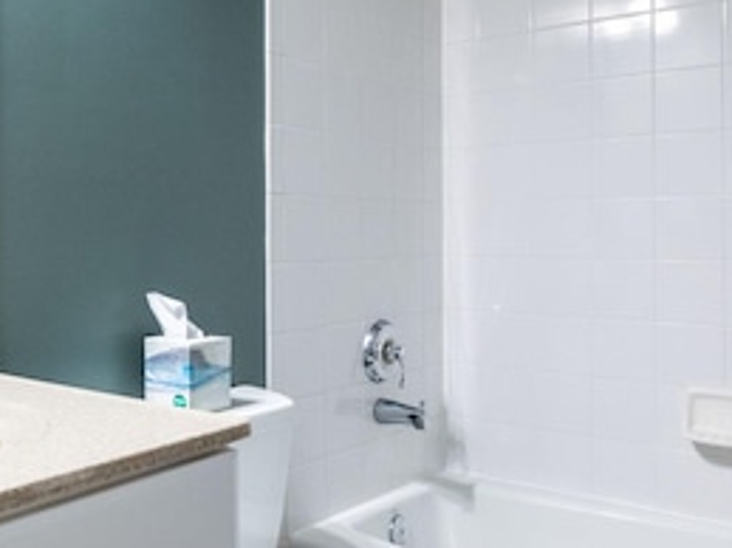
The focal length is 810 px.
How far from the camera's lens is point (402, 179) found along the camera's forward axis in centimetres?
222

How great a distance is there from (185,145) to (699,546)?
60.0 inches

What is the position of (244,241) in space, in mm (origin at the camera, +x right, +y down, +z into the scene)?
(-265, -73, 1699)

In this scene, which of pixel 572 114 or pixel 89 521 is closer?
pixel 89 521

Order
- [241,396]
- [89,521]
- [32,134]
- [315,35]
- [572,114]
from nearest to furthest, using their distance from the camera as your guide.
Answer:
[89,521]
[32,134]
[241,396]
[315,35]
[572,114]

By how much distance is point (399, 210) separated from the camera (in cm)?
220

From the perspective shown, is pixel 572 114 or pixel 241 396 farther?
pixel 572 114

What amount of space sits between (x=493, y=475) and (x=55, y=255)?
1487mm

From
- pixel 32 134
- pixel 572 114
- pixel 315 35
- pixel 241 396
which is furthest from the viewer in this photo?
pixel 572 114

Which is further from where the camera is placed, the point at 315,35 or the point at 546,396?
the point at 546,396

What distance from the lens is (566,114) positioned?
2216 mm

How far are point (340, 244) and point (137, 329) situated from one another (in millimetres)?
654

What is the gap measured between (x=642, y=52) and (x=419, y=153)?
0.61m

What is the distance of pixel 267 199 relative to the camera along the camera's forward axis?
175cm

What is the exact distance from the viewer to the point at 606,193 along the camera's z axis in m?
2.18

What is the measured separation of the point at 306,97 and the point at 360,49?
273 mm

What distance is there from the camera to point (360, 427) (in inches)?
80.8

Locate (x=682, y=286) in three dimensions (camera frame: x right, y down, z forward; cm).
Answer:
(76, 2, 210)

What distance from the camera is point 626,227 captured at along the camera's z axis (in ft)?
7.10

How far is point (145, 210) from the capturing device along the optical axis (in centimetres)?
146

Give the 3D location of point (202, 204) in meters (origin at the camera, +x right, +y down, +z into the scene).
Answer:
(-0.33, -0.14, 1.59)

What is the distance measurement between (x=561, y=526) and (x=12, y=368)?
4.96 ft

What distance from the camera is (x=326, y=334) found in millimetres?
1934
